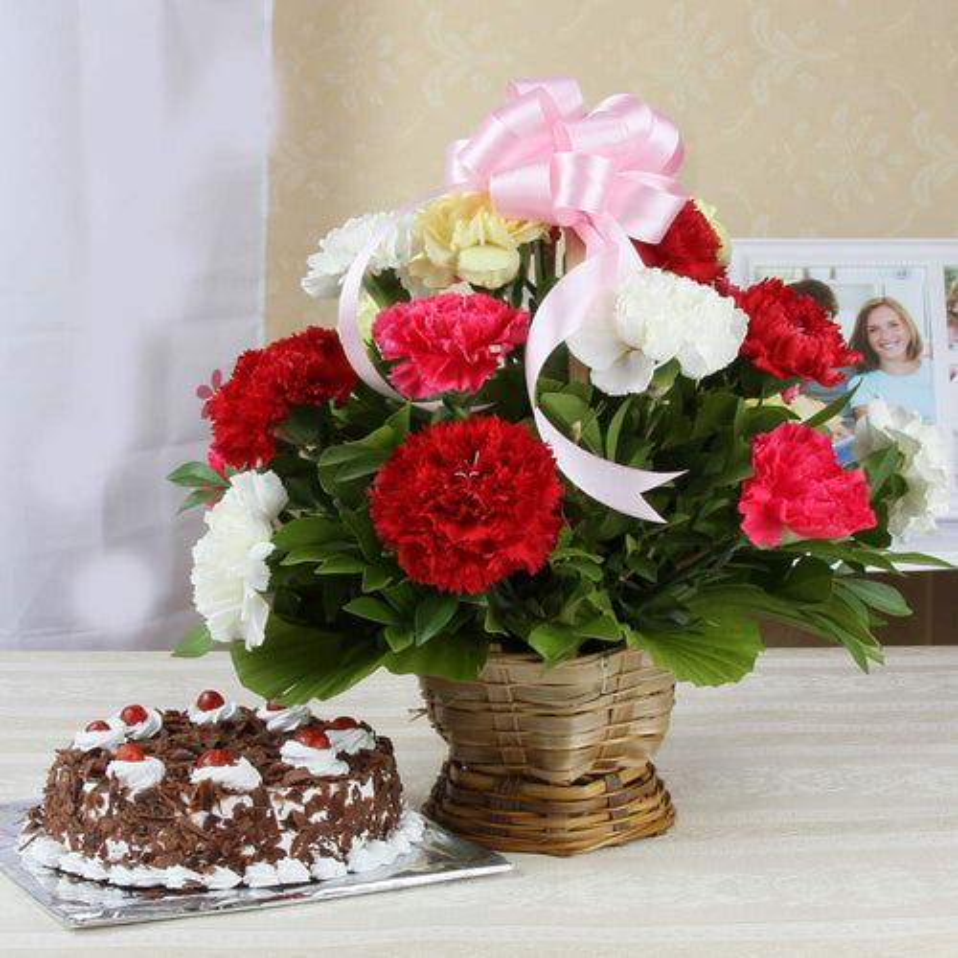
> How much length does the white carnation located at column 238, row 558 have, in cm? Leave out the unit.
6.7
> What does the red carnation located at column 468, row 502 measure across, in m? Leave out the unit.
0.070
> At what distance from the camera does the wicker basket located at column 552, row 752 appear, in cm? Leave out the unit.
98.1
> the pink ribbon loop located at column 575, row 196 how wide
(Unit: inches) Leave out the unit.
4.5
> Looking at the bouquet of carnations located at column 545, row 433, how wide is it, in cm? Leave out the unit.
29.7
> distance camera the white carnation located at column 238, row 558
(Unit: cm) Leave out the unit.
93.0
